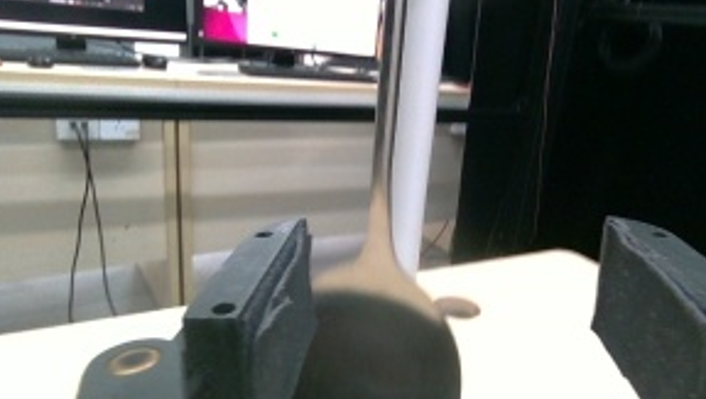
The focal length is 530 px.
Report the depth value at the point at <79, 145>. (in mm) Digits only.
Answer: 1292
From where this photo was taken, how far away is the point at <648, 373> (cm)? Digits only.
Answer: 8.2
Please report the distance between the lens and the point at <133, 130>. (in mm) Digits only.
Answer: 1341
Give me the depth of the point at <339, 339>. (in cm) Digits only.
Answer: 19.4
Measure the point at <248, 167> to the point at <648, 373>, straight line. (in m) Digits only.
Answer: 1.488
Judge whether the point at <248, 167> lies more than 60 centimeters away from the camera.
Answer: Yes
